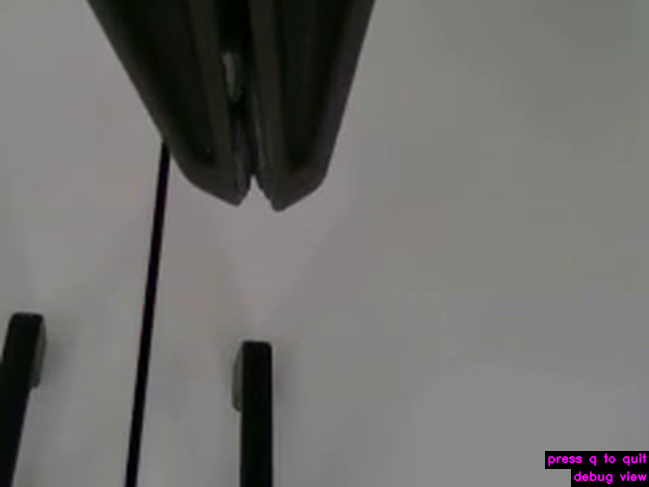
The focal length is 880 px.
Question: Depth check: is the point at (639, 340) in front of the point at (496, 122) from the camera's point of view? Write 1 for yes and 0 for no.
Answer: 1

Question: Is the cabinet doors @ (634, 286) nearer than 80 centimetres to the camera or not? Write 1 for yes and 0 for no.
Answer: 1

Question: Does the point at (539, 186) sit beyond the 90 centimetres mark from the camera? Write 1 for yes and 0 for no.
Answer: 0

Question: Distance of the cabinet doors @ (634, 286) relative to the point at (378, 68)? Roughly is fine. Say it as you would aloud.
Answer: Sixteen centimetres.

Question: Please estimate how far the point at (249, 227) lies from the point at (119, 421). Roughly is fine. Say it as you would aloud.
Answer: Ten centimetres.

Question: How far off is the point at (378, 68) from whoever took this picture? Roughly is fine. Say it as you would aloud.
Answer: Forty-five centimetres.

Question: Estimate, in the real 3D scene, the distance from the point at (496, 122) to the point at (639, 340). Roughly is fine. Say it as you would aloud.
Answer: Thirteen centimetres.

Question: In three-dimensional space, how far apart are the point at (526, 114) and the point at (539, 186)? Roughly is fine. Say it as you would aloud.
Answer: Five centimetres.

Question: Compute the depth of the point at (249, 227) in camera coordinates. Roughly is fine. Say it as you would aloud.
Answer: Thirty-eight centimetres.

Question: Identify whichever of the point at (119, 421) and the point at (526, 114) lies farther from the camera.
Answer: The point at (526, 114).

